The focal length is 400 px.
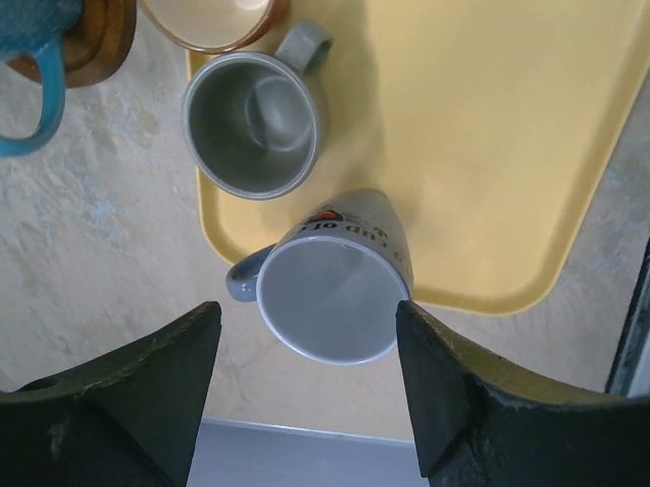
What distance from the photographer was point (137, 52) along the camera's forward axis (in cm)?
22.9

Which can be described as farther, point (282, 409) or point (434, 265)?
point (282, 409)

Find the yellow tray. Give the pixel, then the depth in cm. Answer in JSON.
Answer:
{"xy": [488, 152], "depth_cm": 21.3}

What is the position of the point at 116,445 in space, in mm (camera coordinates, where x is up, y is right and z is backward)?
(-38, -41, -74)

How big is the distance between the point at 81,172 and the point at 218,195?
10.8 centimetres

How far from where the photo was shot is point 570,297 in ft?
0.81

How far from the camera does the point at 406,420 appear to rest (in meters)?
0.33

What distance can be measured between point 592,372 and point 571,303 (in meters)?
0.06

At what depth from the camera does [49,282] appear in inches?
13.46

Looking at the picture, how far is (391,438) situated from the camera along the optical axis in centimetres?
34.8

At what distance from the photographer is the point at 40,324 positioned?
1.223ft

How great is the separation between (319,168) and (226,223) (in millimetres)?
78

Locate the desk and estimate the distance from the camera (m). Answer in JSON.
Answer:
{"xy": [91, 233], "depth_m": 0.304}

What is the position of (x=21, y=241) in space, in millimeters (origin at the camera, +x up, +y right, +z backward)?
(4, -256, -325)

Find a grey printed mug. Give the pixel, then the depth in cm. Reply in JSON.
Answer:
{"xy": [325, 304], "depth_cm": 18.5}

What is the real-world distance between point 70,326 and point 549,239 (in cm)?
40.2

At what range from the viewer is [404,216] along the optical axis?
0.24 metres

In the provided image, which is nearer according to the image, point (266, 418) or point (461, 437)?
point (461, 437)

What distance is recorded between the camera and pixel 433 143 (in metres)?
0.22

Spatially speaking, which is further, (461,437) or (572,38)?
(572,38)
